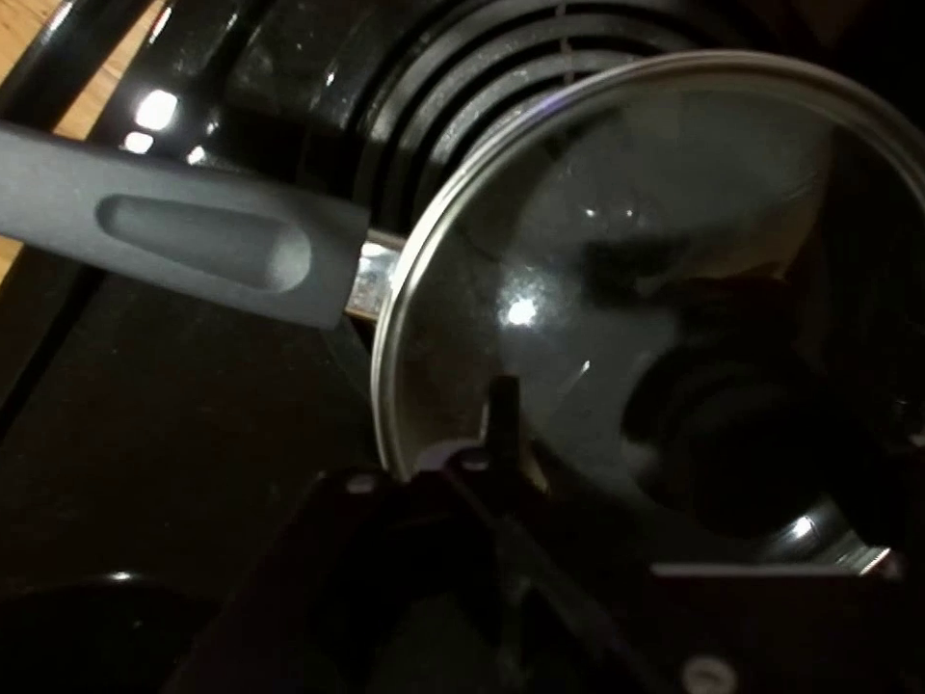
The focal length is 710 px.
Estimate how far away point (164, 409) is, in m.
0.299
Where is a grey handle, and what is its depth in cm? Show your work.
Position in the image: (246, 242)
Edges: (114, 271), (144, 157)
Size in pixels = √((144 − 114)² + (271 − 157)²) = 118 px
Physical size ≈ 3.1 cm
Depth = focal length × physical size ÷ size in pixels = 710 × 3.1 ÷ 118 = 18.7 cm
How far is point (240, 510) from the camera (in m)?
0.320
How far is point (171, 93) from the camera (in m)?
0.256
